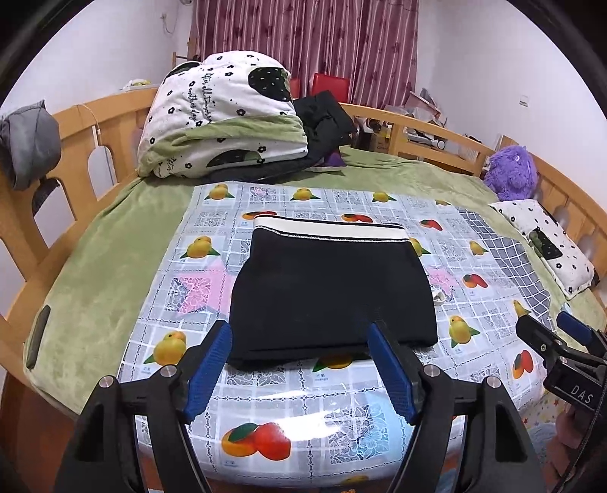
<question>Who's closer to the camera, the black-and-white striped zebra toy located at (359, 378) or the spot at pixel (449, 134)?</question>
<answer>Black-and-white striped zebra toy not found.</answer>
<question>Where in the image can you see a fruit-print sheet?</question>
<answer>(311, 410)</answer>
